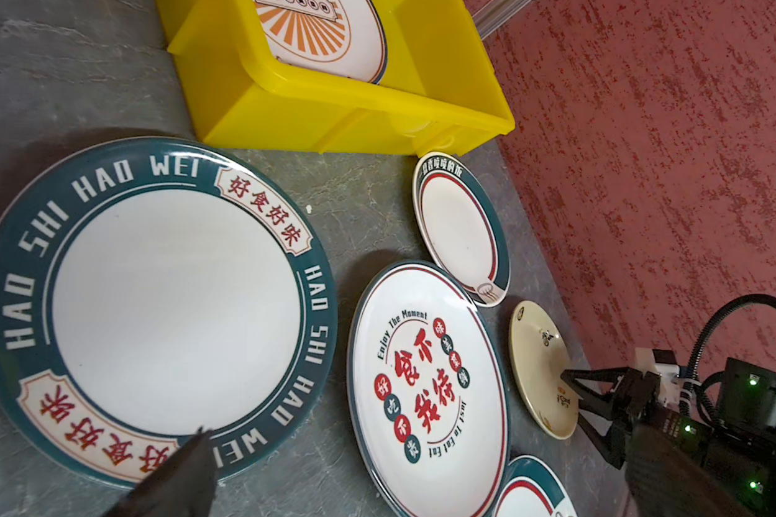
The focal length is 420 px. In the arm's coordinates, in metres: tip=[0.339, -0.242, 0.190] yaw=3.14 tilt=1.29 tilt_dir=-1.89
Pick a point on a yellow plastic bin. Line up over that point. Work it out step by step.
Yellow plastic bin: pixel (322, 116)
Where the gripper would land: (126, 515)
Gap right in the image ≈ 0.019 m
Gap up in the image ≈ 0.226 m
Image right, in the arm's axes = (cos(yaw), sin(yaw)) = (cos(3.14), sin(3.14)) = (-1.000, 0.002)
Image up, in the arm's axes = (-sin(yaw), cos(yaw)) = (-0.002, -1.000)
Move = gap right × image right + gap up × image up = 0.019 × (-1.000, 0.002) + 0.226 × (-0.002, -1.000) = (-0.019, -0.226) m
Target = tip + move = (0.339, -0.242) + (-0.019, -0.226) = (0.320, -0.468) m
Length of the move = √((-0.019)² + (-0.226)²) = 0.227 m
Lined up already (within 0.02 m)? 0.227 ≥ 0.02, so no
